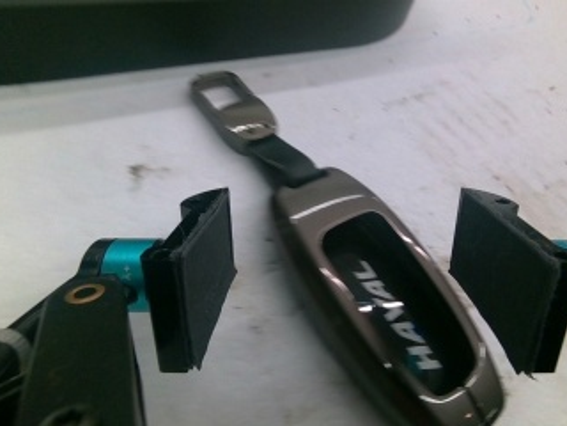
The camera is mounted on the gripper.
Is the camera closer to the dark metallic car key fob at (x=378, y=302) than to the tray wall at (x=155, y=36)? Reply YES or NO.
YES
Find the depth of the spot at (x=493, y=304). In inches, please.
The depth is 3.3 in.
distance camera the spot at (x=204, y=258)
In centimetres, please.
The spot at (x=204, y=258) sits about 8.1 cm away.
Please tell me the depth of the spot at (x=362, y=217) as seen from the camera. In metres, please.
The depth is 0.106 m.
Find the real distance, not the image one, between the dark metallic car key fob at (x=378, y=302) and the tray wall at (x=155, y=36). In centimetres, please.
Just about 13.2 cm.
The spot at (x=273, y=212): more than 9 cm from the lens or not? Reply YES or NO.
YES
